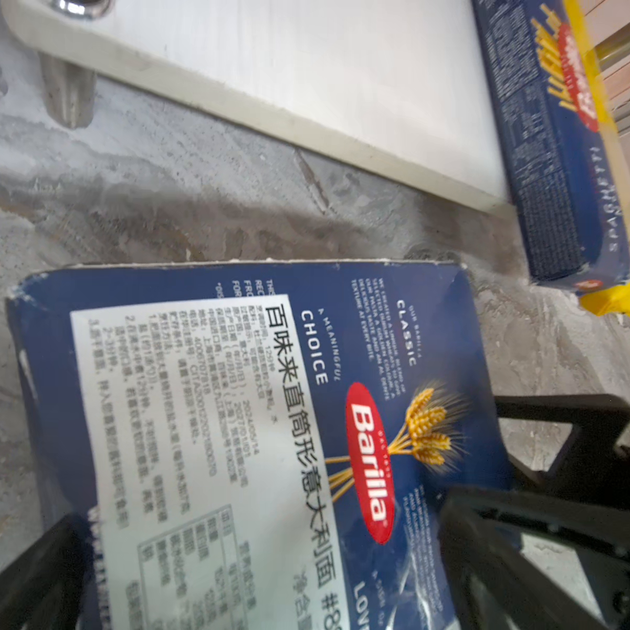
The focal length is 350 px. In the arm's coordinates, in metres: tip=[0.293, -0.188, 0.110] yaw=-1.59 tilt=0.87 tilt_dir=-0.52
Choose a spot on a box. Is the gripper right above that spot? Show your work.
Box: pixel (263, 436)
Spot straight below the gripper: (266, 521)
Offset right in the picture ~ 0.000 m
Offset up in the picture ~ 0.021 m
Picture right, in the arm's axes = (cos(yaw), sin(yaw)) = (cos(-1.59), sin(-1.59)) = (-0.019, -1.000)
Picture up, in the arm's axes = (-sin(yaw), cos(yaw)) = (1.000, -0.019)
Move = offset right * picture right + offset up * picture up = 0.000 * (-0.019, -1.000) + 0.021 * (1.000, -0.019) = (0.021, 0.000) m
New position = tip + move = (0.293, -0.188) + (0.021, 0.000) = (0.314, -0.188) m
Distance to move = sqrt(0.021**2 + 0.000**2) = 0.021 m
Lined up (within 0.02 m)? 0.021 >= 0.02, so no
